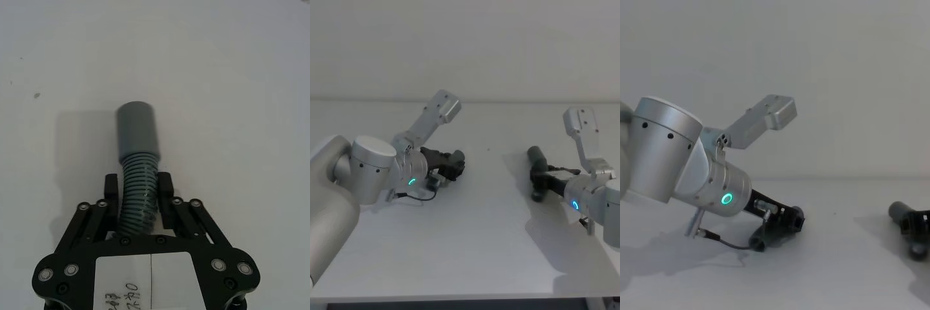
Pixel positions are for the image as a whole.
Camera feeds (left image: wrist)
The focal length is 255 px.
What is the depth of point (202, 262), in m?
0.105
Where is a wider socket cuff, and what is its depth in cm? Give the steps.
Location: (139, 132)
Endpoints: (117, 132), (156, 129)
Span in pixels = sqrt((156 - 117)**2 + (132 - 129)**2) = 39 px
Actual span ~ 2.7 cm
Distance = focal length * actual span / span in pixels = 255 * 2.7 / 39 = 17.7 cm
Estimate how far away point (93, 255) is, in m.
0.111
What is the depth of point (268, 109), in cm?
17.7
